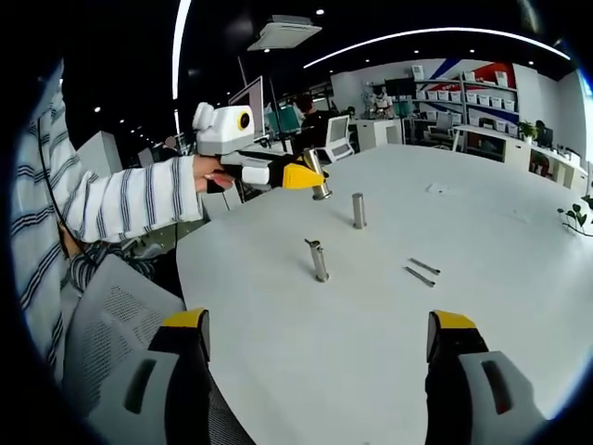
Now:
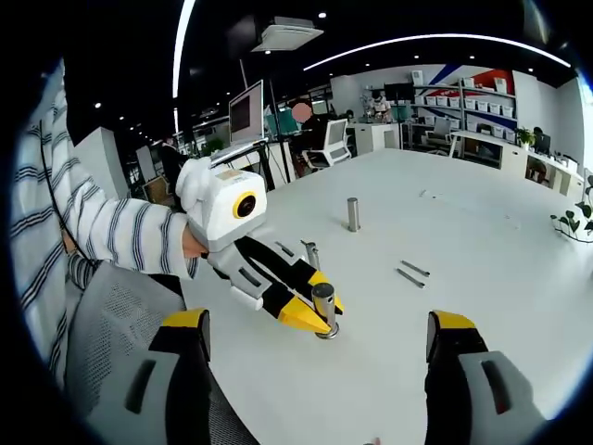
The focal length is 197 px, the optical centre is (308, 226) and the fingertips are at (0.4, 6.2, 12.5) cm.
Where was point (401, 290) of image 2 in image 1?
[409, 289]
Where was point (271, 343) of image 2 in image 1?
[274, 345]
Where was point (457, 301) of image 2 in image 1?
[467, 300]
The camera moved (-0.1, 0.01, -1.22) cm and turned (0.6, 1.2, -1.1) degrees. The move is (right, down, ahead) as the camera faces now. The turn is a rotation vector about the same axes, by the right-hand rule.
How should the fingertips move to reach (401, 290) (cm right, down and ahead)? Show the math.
Same point in image 1: (409, 289)
Lens distortion: too large to triangulate
Depth by eye ~ 23.7 cm
Right of the camera ~ 12.6 cm
Down from the camera ~ 8.6 cm
Offset = (right, down, depth) - fingertips = (12.6, 8.6, 23.7) - (0.4, 6.2, 12.5) = (12.2, 2.4, 11.2) cm
Would closing now pinch that exact spot? no
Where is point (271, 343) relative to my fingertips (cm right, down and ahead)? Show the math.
Same point in image 1: (274, 345)
Lens distortion: too large to triangulate
Depth by eye ~ 20.4 cm
Right of the camera ~ -4.4 cm
Down from the camera ~ 14.0 cm
Offset = (right, down, depth) - fingertips = (-4.4, 14.0, 20.4) - (0.4, 6.2, 12.5) = (-4.8, 7.8, 7.9) cm
Would closing now pinch that exact spot? no
